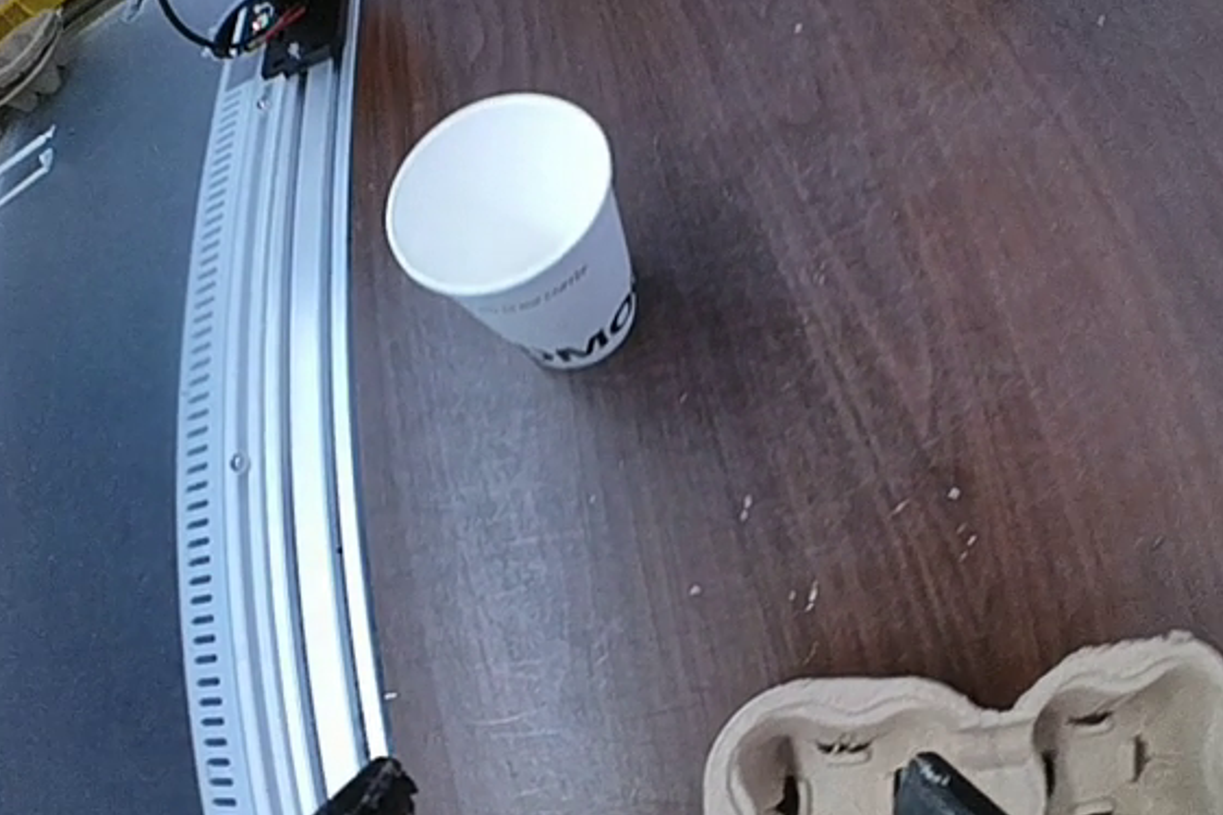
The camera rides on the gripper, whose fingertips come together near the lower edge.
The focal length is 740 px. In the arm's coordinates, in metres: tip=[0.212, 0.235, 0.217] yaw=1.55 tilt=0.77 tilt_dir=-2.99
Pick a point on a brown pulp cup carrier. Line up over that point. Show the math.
Brown pulp cup carrier: pixel (1115, 761)
Going straight down, the gripper lands at: (734, 715)
Gap right in the image ≈ 0.163 m
Gap up in the image ≈ -0.041 m
Image right, in the arm's axes = (cos(yaw), sin(yaw)) = (cos(1.55), sin(1.55)) = (0.021, 1.000)
Image up, in the arm's axes = (-sin(yaw), cos(yaw)) = (-1.000, 0.021)
Move = gap right × image right + gap up × image up = 0.163 × (0.021, 1.000) + (-0.041) × (-1.000, 0.021) = (0.044, 0.162) m
Goal = tip + move = (0.212, 0.235) + (0.044, 0.162) = (0.256, 0.397) m
Distance to move = √(0.044² + 0.162²) = 0.168 m
Lined up already (within 0.02 m)? 0.168 ≥ 0.02, so no
